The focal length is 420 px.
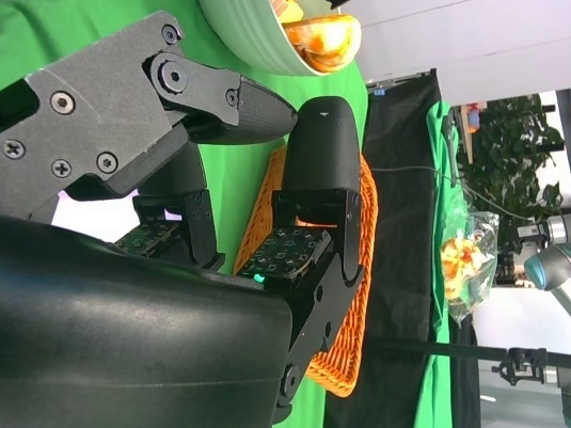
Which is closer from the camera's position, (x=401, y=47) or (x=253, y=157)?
(x=253, y=157)

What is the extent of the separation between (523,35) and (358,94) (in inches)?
76.81

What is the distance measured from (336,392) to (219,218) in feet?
0.703

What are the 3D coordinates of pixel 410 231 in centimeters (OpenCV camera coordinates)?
(30.5, 4.2, 100.7)

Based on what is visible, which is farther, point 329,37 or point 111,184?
point 329,37

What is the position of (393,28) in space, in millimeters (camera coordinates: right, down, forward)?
(621, -1069, 2350)

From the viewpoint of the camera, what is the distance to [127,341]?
3.07 inches

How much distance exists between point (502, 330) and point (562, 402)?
62.8 cm

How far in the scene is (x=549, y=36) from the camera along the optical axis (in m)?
2.172

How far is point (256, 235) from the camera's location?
0.424 metres

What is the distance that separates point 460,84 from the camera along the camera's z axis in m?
2.661

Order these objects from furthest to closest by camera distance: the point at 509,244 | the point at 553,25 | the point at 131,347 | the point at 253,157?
1. the point at 553,25
2. the point at 509,244
3. the point at 253,157
4. the point at 131,347

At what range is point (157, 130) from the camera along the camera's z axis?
0.107 metres

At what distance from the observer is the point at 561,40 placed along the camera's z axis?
7.147 feet

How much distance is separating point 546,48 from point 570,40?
0.374 feet

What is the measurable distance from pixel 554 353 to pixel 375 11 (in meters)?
2.079

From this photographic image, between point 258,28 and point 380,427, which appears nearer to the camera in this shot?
point 258,28

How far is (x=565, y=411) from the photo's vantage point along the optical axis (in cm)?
116.4

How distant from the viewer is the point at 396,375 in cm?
83.1

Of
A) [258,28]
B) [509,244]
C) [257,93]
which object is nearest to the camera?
[257,93]

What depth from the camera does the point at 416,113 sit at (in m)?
1.184

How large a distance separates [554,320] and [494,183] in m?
2.751

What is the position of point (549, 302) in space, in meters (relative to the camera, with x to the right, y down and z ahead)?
(1.156, 0.389, 1.773)
